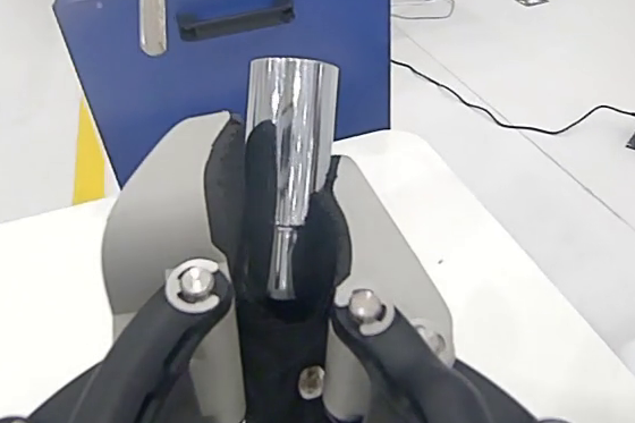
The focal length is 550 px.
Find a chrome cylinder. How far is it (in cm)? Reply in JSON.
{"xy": [291, 93], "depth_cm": 11.8}
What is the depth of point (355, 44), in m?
0.711
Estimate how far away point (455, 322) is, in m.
0.472
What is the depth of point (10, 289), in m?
0.566
